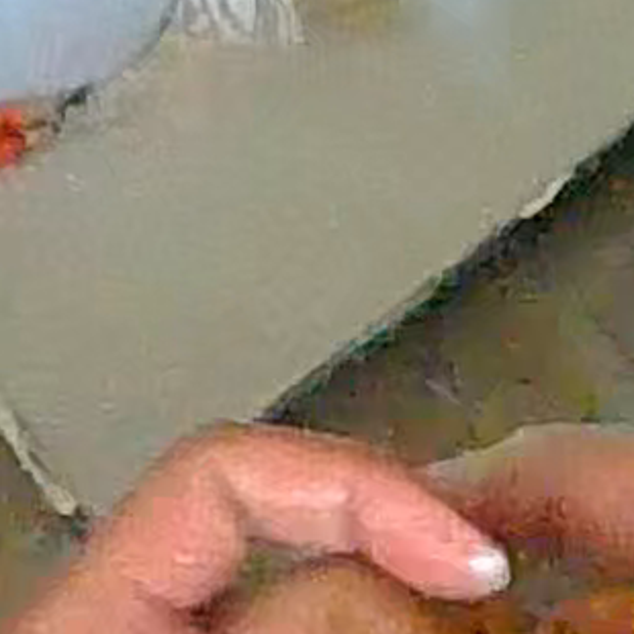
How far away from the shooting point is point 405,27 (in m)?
0.59

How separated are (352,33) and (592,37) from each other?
9.6cm

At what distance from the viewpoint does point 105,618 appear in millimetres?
229

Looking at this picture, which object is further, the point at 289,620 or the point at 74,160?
the point at 74,160

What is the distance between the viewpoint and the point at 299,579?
0.809 ft

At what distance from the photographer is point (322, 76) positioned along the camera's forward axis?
586 mm

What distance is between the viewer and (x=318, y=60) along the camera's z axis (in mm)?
586

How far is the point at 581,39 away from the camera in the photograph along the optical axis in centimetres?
57.9

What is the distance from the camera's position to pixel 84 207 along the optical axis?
573mm

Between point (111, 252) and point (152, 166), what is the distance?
3.7cm

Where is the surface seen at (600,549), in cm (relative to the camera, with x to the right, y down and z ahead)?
(4.8, 3.9, 25.2)

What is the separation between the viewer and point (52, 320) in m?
0.57

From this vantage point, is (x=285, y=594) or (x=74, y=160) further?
(x=74, y=160)

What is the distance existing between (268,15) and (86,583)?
390mm

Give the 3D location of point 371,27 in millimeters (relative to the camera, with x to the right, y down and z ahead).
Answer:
(22, -116, 587)

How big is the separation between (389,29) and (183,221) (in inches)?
4.44

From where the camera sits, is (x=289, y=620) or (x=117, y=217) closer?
(x=289, y=620)

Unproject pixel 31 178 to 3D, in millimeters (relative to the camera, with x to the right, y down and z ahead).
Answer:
(-110, -53, 573)

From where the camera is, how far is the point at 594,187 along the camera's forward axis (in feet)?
1.70

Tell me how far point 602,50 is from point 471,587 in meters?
0.38

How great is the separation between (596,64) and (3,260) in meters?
0.24
